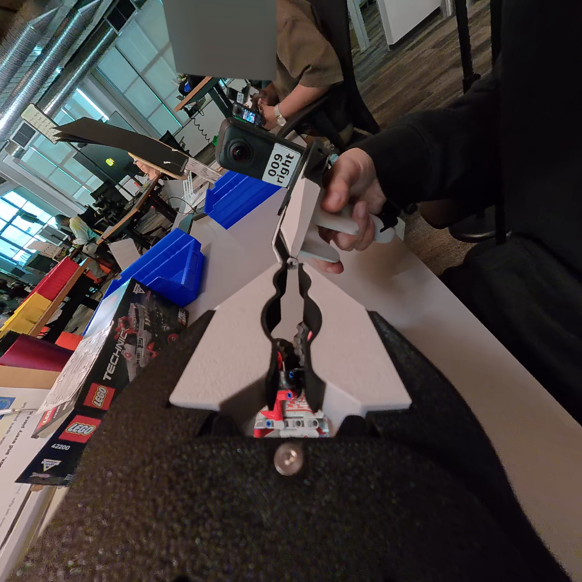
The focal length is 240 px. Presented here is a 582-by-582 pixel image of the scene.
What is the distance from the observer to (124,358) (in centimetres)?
37.6

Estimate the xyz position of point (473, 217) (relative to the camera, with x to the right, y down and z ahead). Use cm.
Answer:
(80.5, -32.4, 107.5)

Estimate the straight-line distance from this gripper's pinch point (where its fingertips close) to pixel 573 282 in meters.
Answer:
0.22

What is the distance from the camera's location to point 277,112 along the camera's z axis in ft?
3.22

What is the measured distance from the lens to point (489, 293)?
0.26m

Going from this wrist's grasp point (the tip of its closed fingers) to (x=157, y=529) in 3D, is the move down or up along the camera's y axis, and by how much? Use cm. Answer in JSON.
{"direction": "down", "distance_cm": 5.4}

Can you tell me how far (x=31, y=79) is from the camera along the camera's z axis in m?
4.28

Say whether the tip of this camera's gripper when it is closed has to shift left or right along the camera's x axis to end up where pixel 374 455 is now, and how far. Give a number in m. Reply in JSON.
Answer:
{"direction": "right", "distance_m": 0.017}

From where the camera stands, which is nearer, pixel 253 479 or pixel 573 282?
pixel 253 479

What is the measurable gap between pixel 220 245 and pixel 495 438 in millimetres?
664

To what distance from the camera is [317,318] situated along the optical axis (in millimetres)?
95

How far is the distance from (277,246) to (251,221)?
538 millimetres

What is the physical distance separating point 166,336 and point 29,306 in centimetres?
179.0

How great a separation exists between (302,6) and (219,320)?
1.17 m

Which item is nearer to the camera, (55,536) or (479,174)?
(55,536)

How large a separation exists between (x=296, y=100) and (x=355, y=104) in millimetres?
250

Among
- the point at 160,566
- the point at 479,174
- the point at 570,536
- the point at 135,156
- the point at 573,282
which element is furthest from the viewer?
the point at 135,156

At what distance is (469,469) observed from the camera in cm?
5.2

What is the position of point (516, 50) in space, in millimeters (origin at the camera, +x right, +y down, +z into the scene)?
(173, -185, 188)

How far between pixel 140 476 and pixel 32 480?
39.6cm

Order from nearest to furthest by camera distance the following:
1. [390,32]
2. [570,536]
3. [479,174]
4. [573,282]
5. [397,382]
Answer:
[397,382] → [570,536] → [573,282] → [479,174] → [390,32]

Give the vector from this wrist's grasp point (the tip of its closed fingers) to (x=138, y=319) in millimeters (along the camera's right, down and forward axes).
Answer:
(-274, 66, 284)

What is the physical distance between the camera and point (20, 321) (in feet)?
4.85

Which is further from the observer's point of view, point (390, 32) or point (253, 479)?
point (390, 32)

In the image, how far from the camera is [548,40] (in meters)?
0.16

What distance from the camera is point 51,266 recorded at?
15.788 feet

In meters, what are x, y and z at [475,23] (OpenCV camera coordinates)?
(1.684, -2.435, 2.226)
